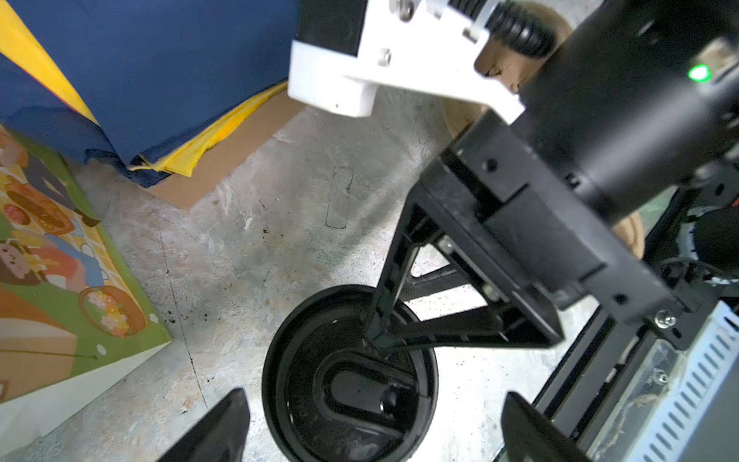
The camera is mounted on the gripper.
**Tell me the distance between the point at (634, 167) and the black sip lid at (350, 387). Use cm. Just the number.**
13.1

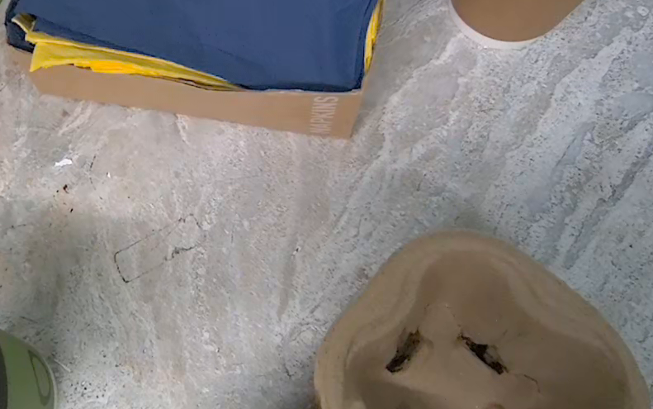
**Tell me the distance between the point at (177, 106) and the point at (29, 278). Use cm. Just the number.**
13.3

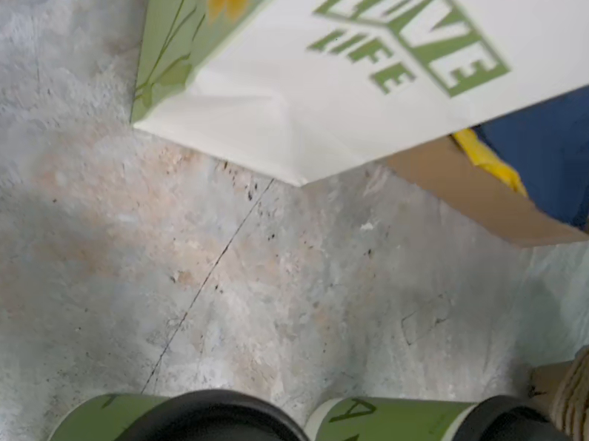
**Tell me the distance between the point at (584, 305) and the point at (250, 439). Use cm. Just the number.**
48.1

